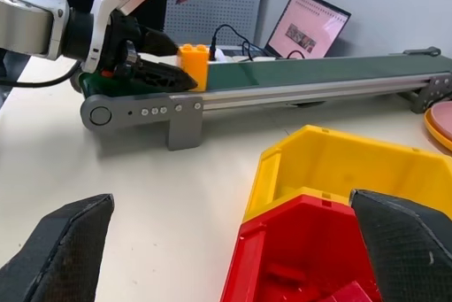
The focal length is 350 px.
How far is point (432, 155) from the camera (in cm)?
33.2
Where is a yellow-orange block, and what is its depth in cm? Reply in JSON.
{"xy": [194, 57], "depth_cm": 40.2}
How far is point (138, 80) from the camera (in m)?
0.39
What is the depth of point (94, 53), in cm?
35.0
